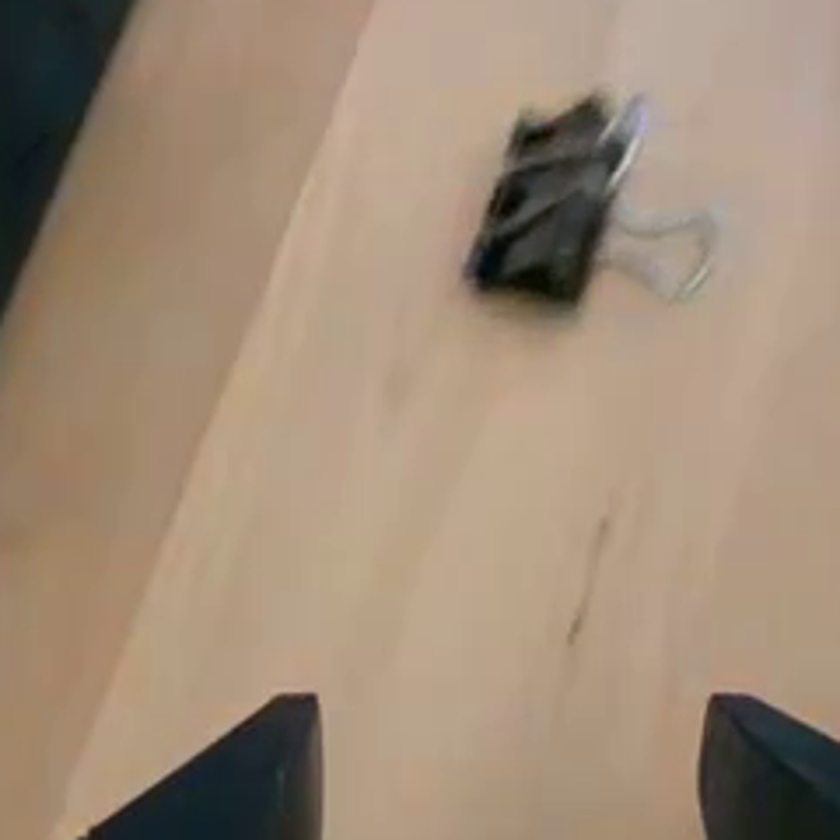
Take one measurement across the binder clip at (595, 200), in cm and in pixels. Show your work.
True span: about 3.0 cm
Opposite edges: (595, 96), (595, 267)
Span in the image = 267 - 96 = 171 px
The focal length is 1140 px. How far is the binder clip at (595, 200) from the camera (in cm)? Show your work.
Distance = focal length * true span / span in the image = 1140 * 3.0 / 171 = 20.0 cm
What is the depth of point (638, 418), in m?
0.192
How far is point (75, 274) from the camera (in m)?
0.221
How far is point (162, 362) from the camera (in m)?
0.212
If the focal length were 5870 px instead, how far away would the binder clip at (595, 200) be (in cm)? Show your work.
Distance = focal length * true span / span in the image = 5870 * 3.0 / 171 = 103.0 cm
